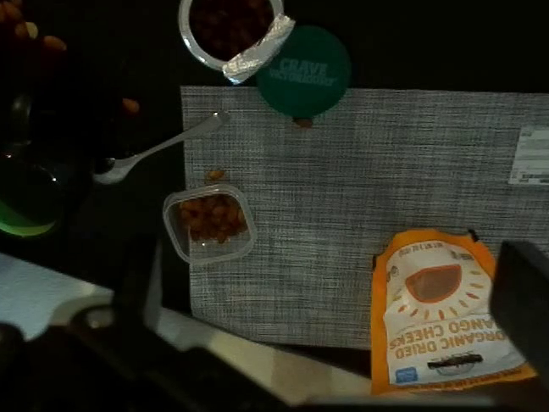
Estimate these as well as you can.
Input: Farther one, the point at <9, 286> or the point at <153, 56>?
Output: The point at <9, 286>.
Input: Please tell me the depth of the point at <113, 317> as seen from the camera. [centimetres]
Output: 11.4 cm.
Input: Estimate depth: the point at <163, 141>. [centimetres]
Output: 62.5 cm.
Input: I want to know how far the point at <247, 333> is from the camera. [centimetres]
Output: 76.7 cm.
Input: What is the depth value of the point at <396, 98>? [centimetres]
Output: 59.7 cm.
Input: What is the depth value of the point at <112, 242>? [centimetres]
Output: 69.5 cm.
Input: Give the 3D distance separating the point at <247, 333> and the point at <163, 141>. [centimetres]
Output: 27.6 cm.
